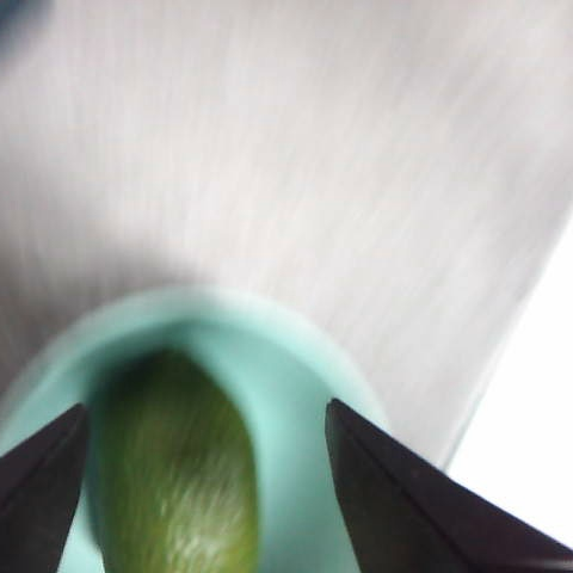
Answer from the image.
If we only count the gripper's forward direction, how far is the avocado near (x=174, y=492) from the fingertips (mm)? That'd be 16 mm.
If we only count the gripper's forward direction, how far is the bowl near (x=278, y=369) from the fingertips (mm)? That'd be 66 mm.
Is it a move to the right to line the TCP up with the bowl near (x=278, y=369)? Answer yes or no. yes
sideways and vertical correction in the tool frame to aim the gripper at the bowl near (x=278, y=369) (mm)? The in-plane displacement from the gripper axis to the bowl near (x=278, y=369) amounts to 24 mm right and 24 mm down.
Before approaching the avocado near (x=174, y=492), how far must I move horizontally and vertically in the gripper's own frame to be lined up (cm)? The gripper should go 1.1 cm left and 3.5 cm down.
